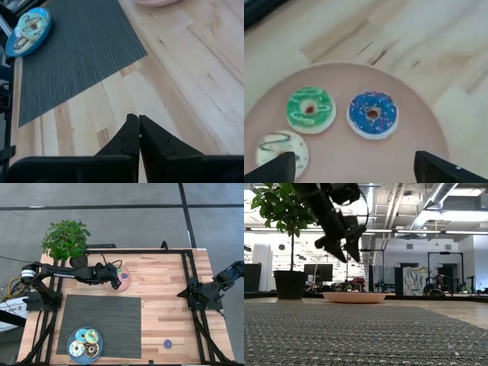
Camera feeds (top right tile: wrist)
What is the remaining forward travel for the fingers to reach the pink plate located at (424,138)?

It's 10.0 centimeters.

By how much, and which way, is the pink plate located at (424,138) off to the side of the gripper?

Roughly 7.1 centimeters to the right.

